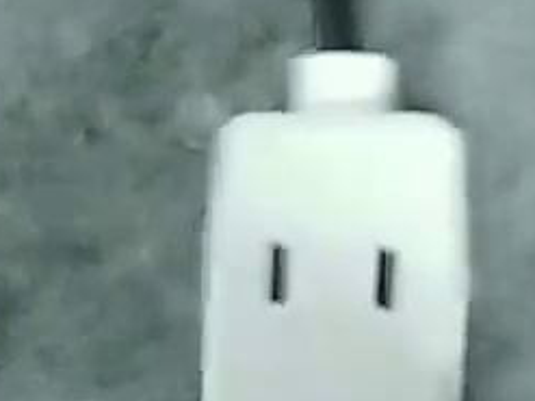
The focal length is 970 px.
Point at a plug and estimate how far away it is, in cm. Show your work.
Pixel: (334, 235)
Opposite edges: (205, 297), (467, 303)
Size in pixels = √((467 − 205)² + (303 − 297)²) = 262 px
Physical size ≈ 3.3 cm
Depth = focal length × physical size ÷ size in pixels = 970 × 3.3 ÷ 262 = 12.2 cm
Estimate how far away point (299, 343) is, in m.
0.12
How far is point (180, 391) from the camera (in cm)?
13.4
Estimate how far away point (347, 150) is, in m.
0.12
